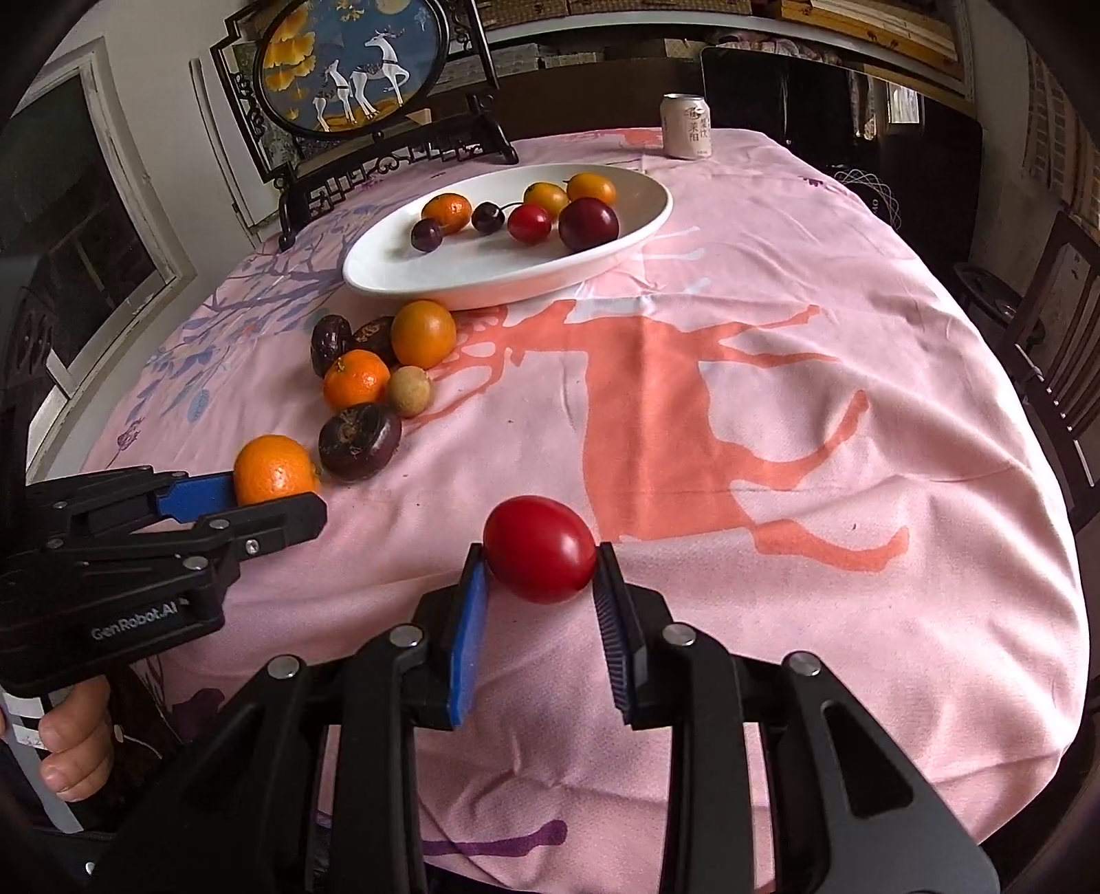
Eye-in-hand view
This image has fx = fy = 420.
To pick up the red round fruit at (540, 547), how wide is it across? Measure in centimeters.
3
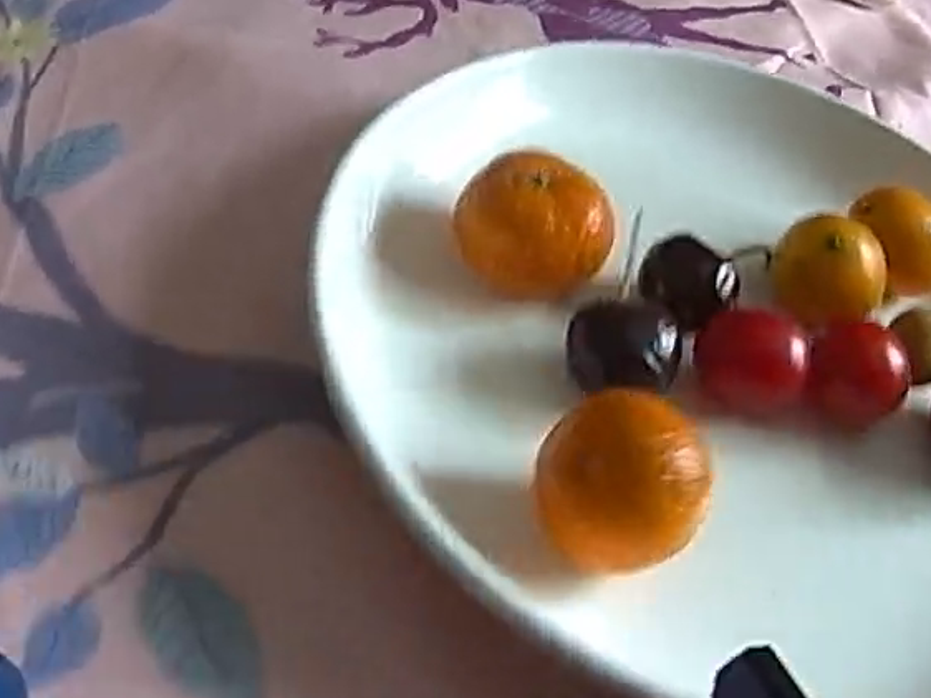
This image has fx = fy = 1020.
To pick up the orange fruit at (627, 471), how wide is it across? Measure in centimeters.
4
